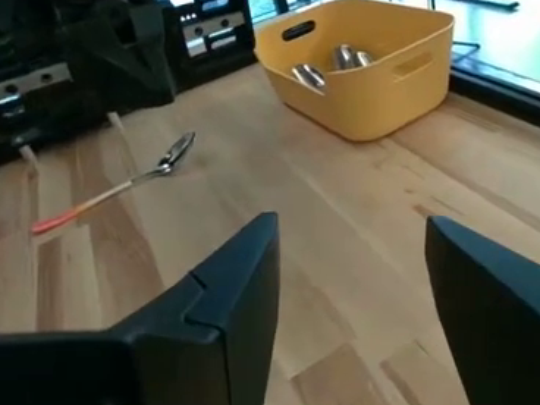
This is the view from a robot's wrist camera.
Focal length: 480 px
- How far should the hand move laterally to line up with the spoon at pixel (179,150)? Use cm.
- 15.3 cm left
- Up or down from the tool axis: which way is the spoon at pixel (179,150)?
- down
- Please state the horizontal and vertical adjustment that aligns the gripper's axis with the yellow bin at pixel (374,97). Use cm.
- 3.6 cm right / 4.4 cm down
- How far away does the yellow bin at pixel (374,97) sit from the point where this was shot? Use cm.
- 40.5 cm
